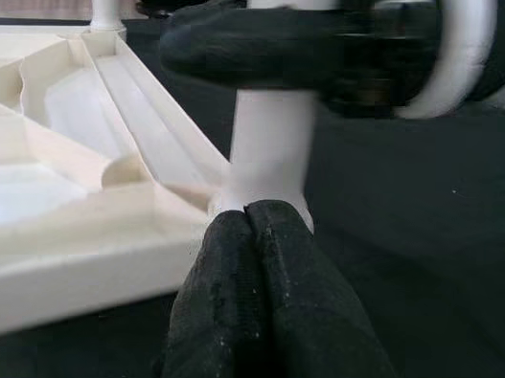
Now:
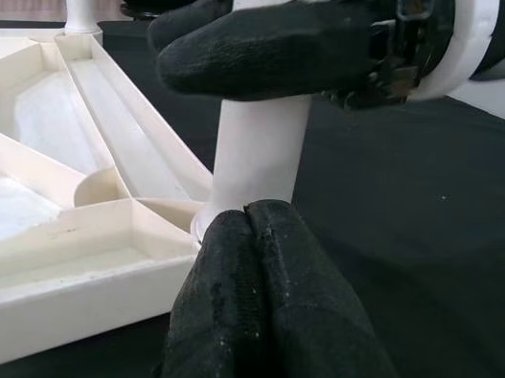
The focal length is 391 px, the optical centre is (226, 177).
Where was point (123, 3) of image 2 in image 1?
[138, 1]
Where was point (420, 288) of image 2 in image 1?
[427, 274]
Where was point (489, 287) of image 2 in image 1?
[494, 275]
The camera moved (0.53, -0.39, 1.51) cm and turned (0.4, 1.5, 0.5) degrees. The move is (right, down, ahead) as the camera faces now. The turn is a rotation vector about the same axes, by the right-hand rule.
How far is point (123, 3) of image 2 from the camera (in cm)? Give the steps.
Same point in image 1: (138, 1)
Lens distortion: small
Without the rotation = (138, 1) rotated by (-0.4, -1.5, -0.5) degrees = (126, 4)
Parallax in x = 126 − 123 = 3 px, too small to triangulate
Estimated depth ≈ 103.2 cm
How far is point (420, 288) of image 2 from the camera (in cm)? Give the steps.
Same point in image 1: (427, 274)
Lens distortion: small
Without the rotation = (427, 274) rotated by (-0.4, -1.5, -0.5) degrees = (415, 274)
Parallax in y = 274 − 288 = -14 px
Pixels from centre = 274 − 177 = 97 px
Depth = (focal length × move down − pixels from centre × move ahead) / parallax = (391 × (-0.39) − 97 × 1.51) / (-14) = (-152.49 − 146.47) / (-14) = -298.96 / (-14) = 21.4 cm
